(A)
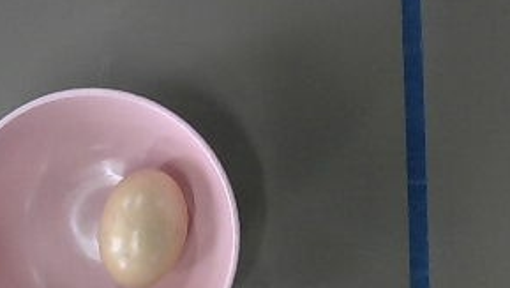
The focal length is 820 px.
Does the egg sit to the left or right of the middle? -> Left.
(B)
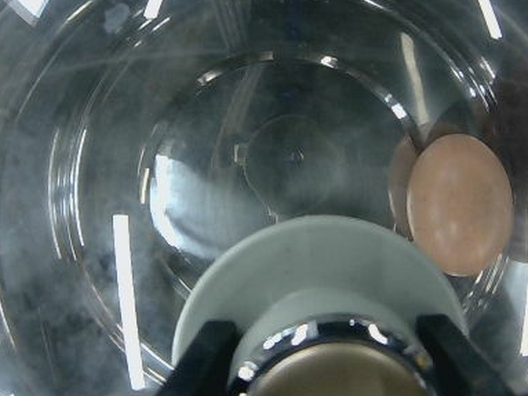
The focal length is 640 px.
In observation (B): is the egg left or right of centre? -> Right.
